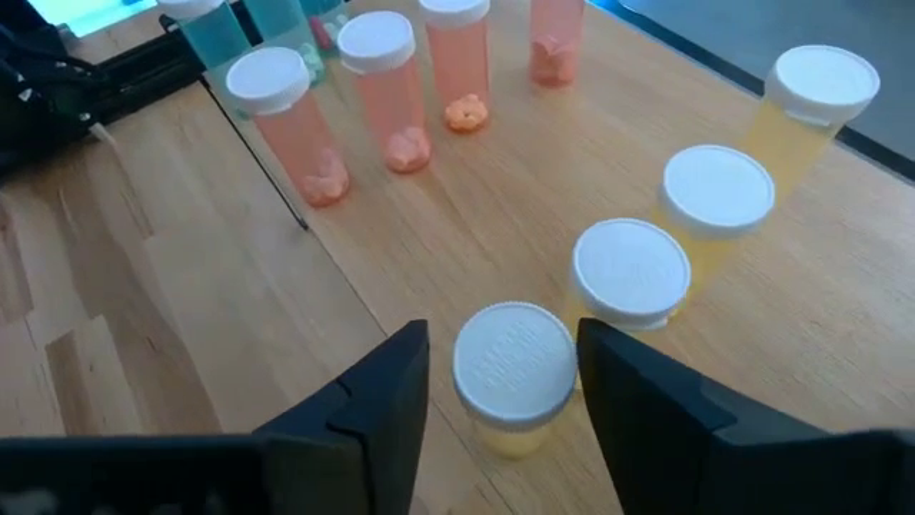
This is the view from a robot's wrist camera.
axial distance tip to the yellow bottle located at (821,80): 44 millimetres
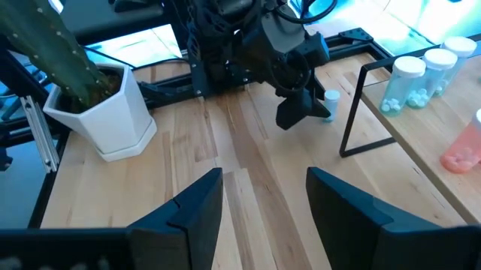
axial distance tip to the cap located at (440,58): 147 millimetres
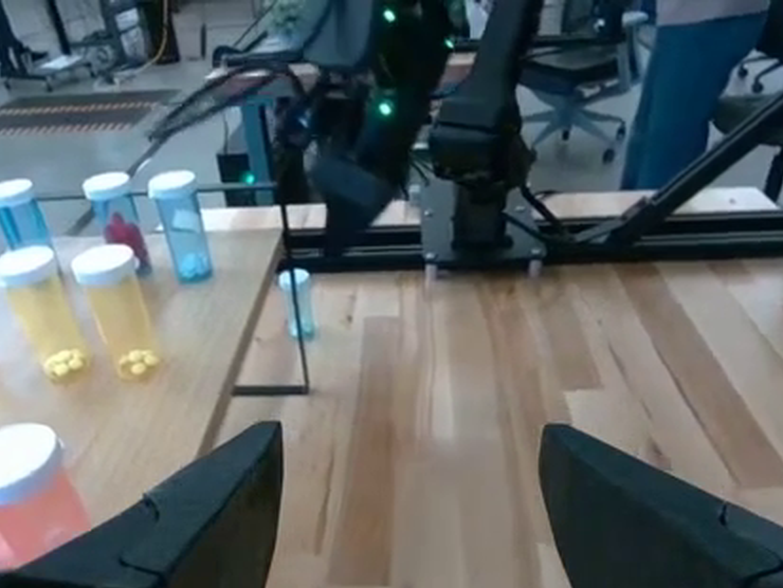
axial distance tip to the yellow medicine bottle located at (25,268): 171 millimetres
